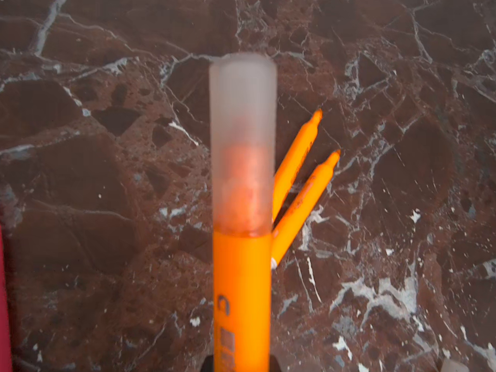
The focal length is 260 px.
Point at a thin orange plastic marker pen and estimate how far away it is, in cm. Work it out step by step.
Position in the image: (242, 74)
Edge pixels: (213, 254), (269, 254)
Span in pixels = 269 - 213 = 56 px
Real span ≈ 1.4 cm
Distance = focal length × real span / span in pixels = 260 × 1.4 / 56 = 6.5 cm
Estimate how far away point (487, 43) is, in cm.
37.7
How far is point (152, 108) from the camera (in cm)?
20.4
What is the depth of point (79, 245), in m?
0.164
